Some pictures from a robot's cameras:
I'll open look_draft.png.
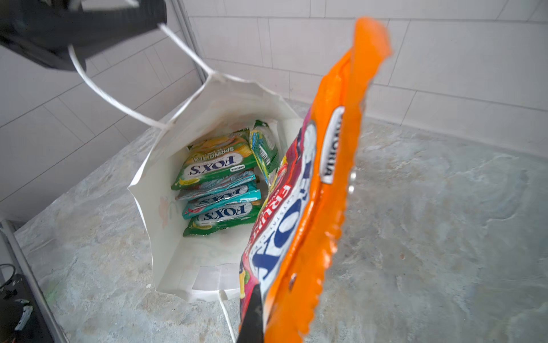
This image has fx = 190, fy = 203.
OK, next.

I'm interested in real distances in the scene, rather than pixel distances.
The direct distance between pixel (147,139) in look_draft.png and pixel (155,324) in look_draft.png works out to 50 centimetres.
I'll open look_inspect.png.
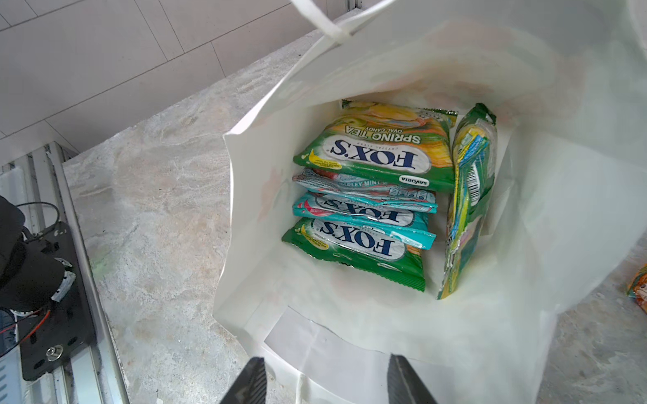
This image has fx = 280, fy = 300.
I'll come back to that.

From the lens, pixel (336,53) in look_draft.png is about 47 centimetres away.
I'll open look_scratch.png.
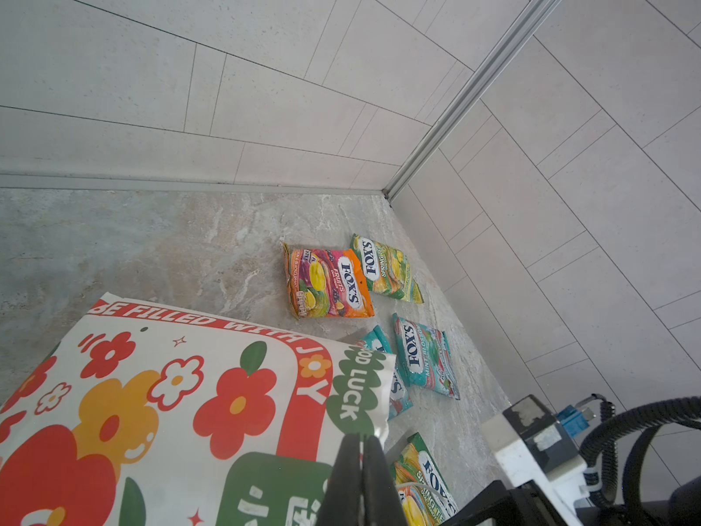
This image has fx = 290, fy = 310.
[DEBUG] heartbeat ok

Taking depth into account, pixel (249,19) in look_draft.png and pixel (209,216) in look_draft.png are 55 centimetres apart.
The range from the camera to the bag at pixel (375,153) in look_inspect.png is 24 centimetres.
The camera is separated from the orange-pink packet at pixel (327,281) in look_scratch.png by 52 centimetres.
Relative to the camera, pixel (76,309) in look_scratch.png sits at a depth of 33 centimetres.
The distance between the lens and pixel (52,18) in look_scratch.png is 31 centimetres.
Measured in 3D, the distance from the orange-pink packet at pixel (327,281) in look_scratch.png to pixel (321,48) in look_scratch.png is 34 centimetres.
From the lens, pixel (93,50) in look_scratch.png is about 34 centimetres away.
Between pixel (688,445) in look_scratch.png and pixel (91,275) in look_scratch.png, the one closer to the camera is pixel (91,275) in look_scratch.png.
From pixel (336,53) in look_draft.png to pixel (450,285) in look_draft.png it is 49 centimetres.
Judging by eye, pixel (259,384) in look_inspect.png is 8 centimetres from the camera.
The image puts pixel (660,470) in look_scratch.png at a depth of 53 centimetres.
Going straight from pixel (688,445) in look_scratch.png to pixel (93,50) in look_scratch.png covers 104 centimetres.
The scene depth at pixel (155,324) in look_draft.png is 32 centimetres.
